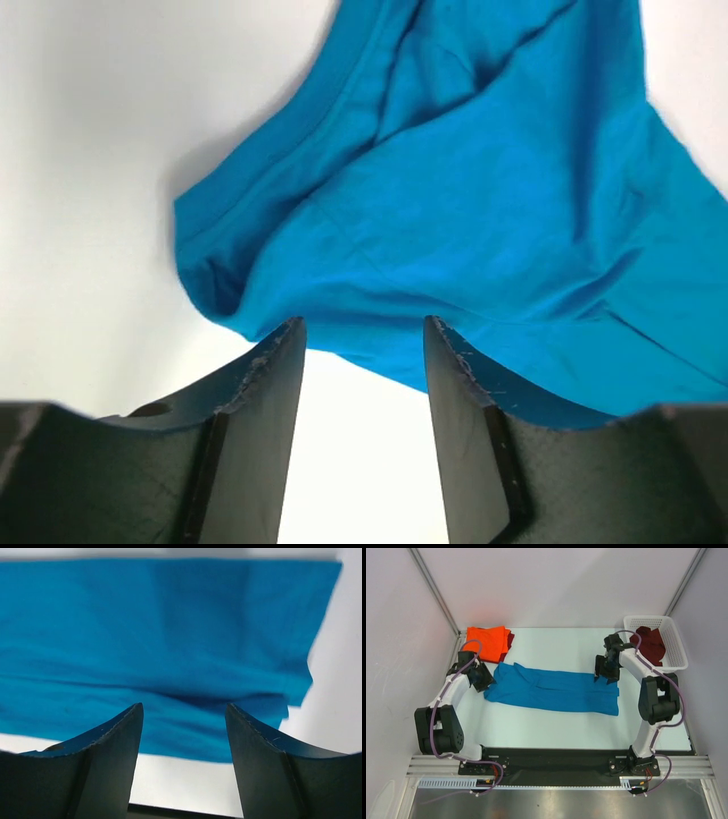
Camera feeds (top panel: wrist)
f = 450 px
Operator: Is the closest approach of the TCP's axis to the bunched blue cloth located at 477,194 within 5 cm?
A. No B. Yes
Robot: A.
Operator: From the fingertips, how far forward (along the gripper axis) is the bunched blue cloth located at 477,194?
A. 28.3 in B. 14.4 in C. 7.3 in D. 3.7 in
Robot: D.
